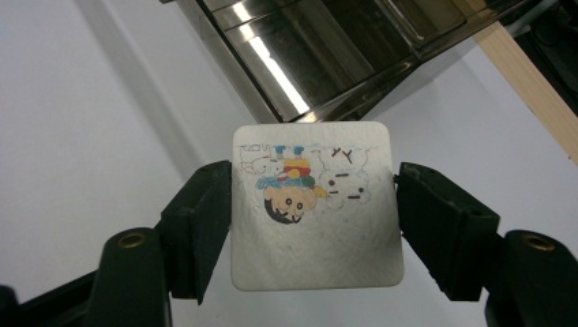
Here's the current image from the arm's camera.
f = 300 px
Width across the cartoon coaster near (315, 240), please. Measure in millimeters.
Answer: 51 mm.
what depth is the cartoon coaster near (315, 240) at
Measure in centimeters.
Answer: 8.9 cm.
